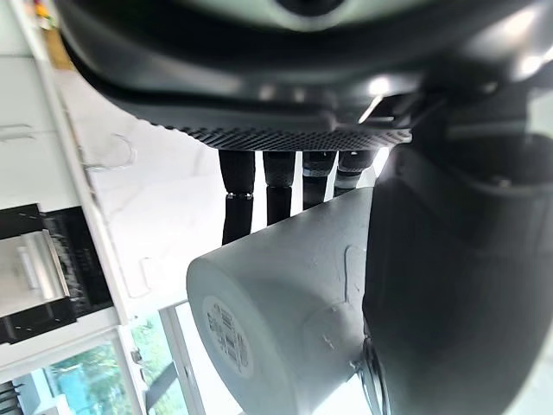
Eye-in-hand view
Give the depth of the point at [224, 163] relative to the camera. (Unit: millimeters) 120 mm, roughly.
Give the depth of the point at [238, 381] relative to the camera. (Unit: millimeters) 92 mm, roughly.
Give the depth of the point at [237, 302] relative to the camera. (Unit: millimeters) 74 mm, roughly.
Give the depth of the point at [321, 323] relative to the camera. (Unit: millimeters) 72 mm, roughly.
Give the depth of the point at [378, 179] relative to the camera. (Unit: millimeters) 58 mm, roughly.
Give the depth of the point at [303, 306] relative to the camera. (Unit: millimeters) 73 mm, roughly.
